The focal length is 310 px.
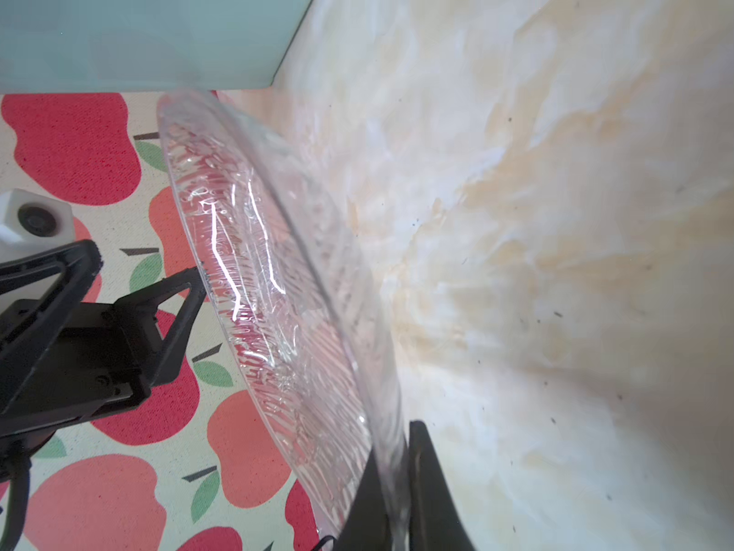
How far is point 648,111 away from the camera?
5.7 centimetres

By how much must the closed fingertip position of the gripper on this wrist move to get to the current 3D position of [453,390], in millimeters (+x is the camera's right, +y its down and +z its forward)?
(30, 2, 43)

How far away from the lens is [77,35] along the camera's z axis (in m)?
0.161

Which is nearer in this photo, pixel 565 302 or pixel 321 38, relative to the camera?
pixel 565 302

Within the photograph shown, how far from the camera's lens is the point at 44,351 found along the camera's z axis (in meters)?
0.160

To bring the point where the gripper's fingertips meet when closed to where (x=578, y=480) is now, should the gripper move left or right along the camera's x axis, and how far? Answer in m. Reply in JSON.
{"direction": "right", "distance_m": 0.057}

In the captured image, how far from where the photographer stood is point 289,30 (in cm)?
19.0

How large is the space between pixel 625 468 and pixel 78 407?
0.259 m

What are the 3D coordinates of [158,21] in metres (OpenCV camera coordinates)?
(-0.103, -0.119, 0.162)

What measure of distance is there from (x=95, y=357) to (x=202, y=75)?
186mm

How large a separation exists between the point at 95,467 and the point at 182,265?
279 mm

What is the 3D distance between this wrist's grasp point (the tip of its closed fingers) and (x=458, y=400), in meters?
0.052

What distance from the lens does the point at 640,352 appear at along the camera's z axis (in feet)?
0.225

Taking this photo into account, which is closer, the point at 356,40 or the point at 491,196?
the point at 491,196

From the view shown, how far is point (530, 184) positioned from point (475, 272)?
1.41 inches

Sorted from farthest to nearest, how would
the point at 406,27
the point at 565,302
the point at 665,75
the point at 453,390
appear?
1. the point at 453,390
2. the point at 406,27
3. the point at 565,302
4. the point at 665,75

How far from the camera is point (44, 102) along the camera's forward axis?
0.477 meters

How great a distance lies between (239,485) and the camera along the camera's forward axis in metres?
0.557

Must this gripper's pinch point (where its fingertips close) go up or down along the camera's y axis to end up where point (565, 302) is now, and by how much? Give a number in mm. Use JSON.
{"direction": "up", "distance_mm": 39}

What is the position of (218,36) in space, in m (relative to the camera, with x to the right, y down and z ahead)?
(-0.085, -0.129, 0.183)

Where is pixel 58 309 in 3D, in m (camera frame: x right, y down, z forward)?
(-0.139, 0.014, 0.157)

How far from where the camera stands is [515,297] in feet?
0.319

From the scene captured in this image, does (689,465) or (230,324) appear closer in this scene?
(689,465)

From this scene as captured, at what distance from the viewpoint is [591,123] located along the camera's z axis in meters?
0.067

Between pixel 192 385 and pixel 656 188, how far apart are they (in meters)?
0.609

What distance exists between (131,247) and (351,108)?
49.2 cm

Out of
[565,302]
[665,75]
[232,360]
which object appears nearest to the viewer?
[665,75]
